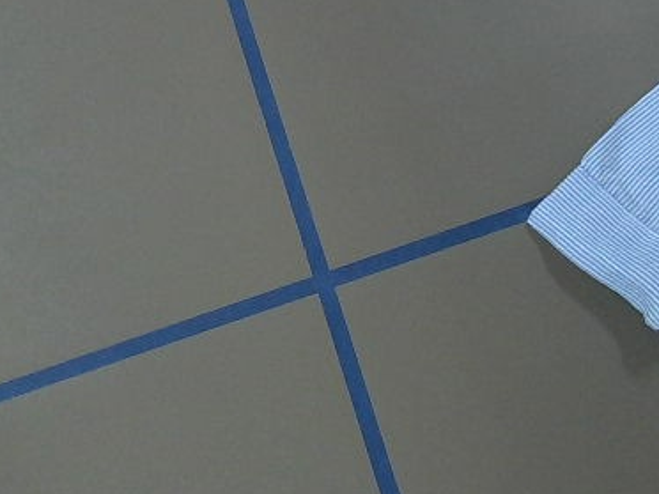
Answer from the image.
How far back from the lens is the spot at (379, 46)? 49.1 cm
Is the spot at (6, 2) nearer to the point the photo was taken from than the spot at (603, 358)? nope
Does the spot at (108, 68) lie beyond 30 cm of the camera? yep
Tell me the distance from the viewpoint to the spot at (114, 470). 46.3 cm
What distance is there between the spot at (108, 68) and the spot at (162, 454)? 23.3 cm
Tell me how far into the scene the spot at (162, 454) sits, measured from the camera. 46.1 cm
How far into the scene is the spot at (32, 153), counting from the camera? 50.8 cm
